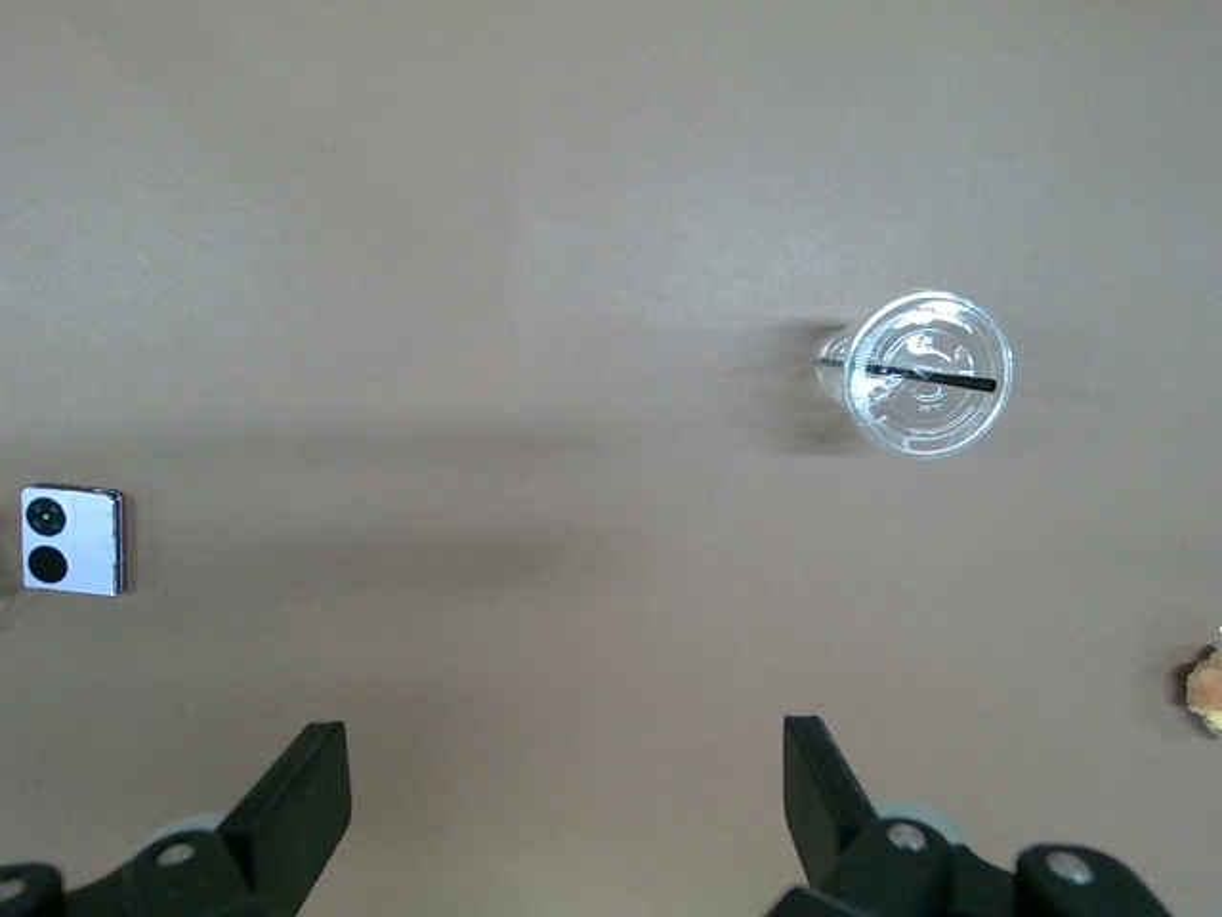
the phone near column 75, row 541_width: 8.0 cm
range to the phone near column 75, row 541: 58.6 cm
